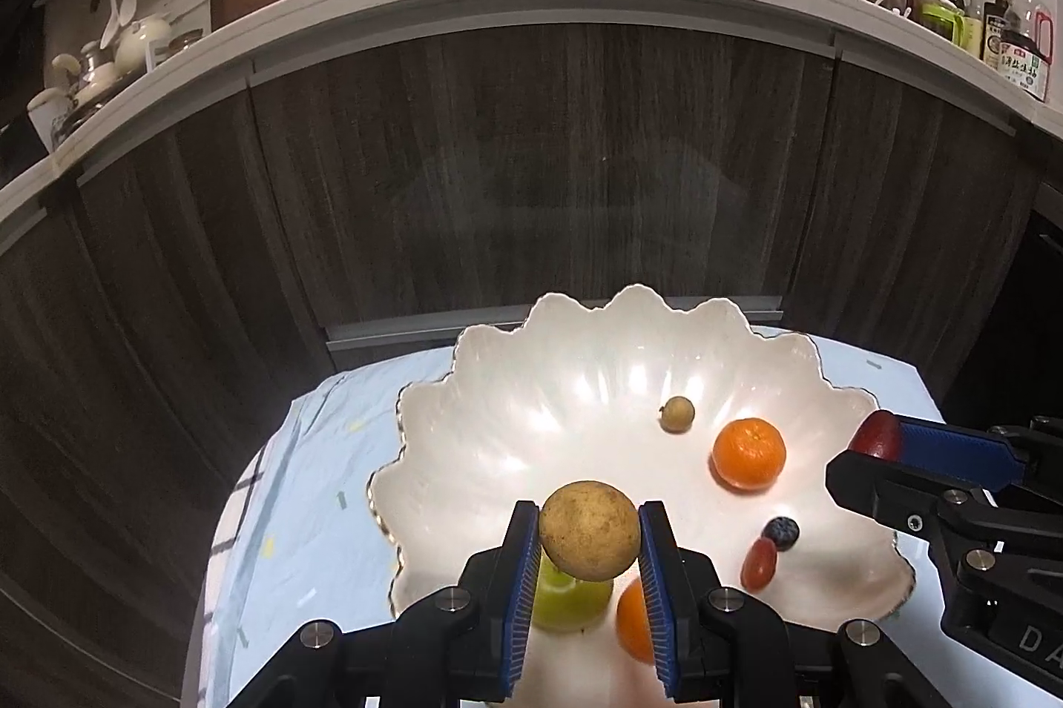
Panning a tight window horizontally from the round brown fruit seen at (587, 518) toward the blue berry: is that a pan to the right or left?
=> right
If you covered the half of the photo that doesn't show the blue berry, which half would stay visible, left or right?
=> right
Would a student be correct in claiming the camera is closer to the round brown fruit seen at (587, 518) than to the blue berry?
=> yes
